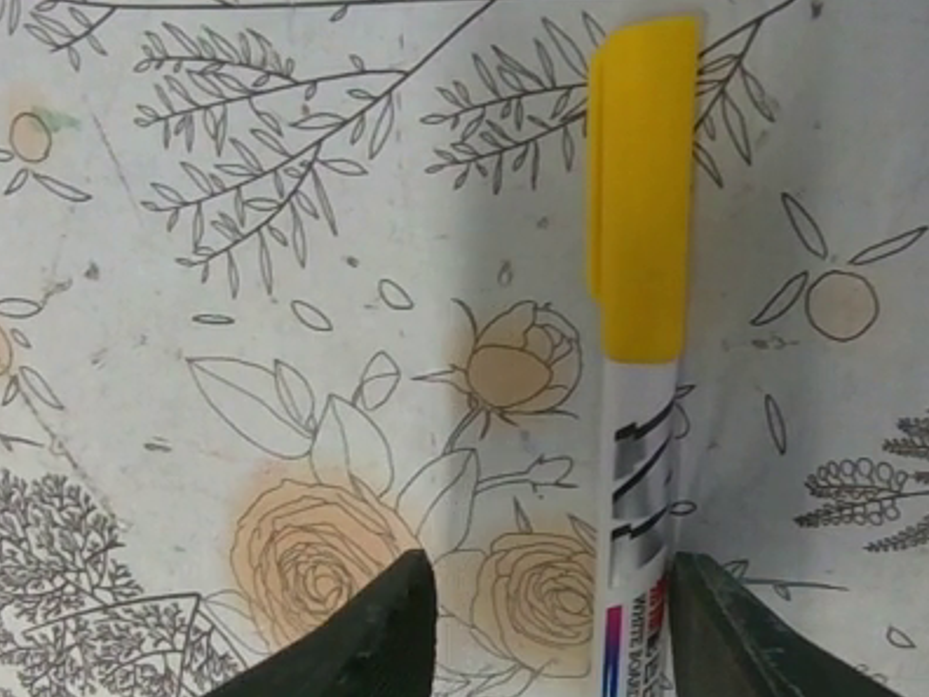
Give me the width of the yellow cap at (x=646, y=57), please. In inches, please.
0.5 inches
